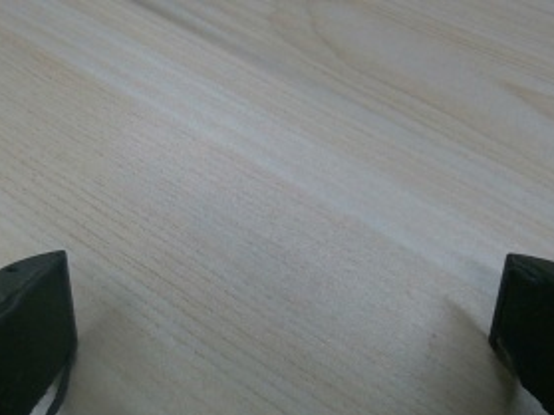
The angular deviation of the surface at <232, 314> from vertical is 90 deg.
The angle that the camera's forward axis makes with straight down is 31 deg.
